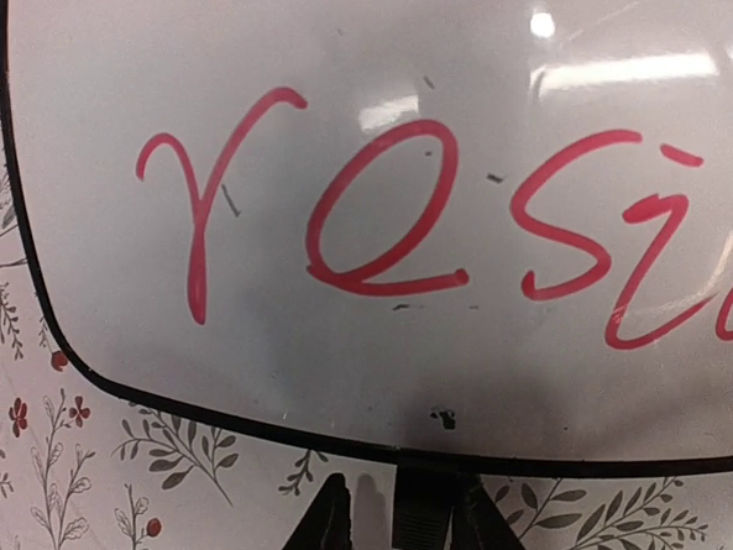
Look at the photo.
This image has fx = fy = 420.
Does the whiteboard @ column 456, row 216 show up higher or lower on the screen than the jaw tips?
In the picture, the whiteboard @ column 456, row 216 appears higher than the jaw tips.
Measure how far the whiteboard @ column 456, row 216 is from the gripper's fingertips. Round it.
I estimate 7 cm.
